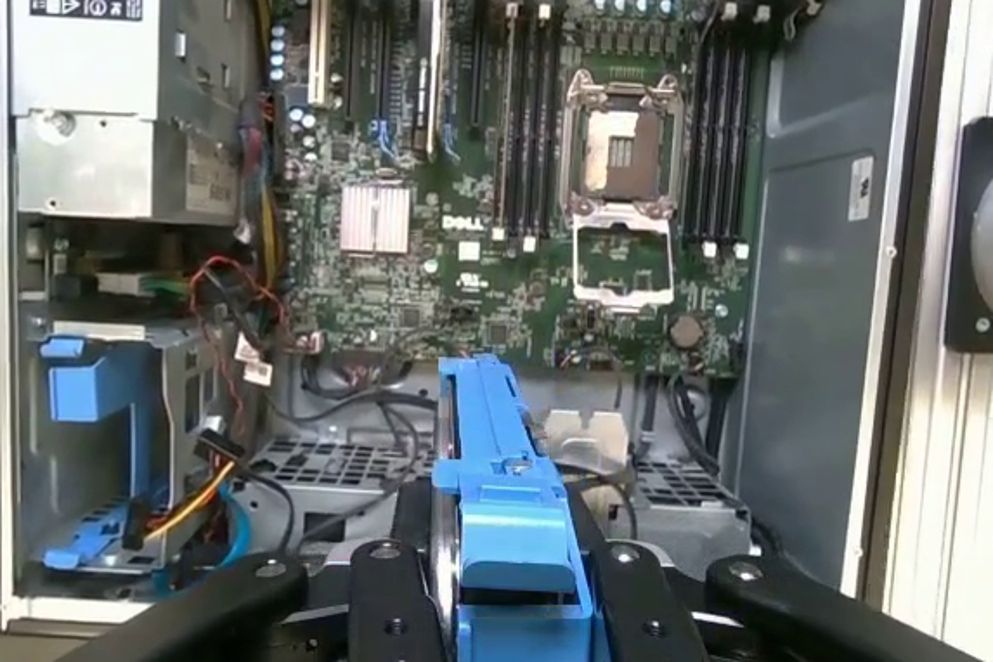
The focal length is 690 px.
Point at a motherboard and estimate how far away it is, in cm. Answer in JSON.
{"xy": [520, 94], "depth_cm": 43.6}
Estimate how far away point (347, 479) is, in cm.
40.2
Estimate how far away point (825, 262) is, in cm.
35.4
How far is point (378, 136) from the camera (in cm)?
43.9
